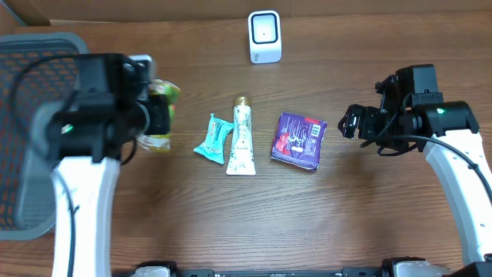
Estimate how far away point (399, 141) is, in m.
0.64
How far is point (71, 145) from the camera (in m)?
0.41
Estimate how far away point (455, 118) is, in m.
0.50
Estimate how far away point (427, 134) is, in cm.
50.1
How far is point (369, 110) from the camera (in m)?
0.68
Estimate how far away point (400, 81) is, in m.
0.60
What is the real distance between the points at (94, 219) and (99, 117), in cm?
12.0
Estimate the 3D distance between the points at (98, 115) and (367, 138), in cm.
48.1
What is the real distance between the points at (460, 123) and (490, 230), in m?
0.15
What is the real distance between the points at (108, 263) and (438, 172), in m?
0.46
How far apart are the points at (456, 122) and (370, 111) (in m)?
0.19
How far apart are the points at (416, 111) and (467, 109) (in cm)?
6.6
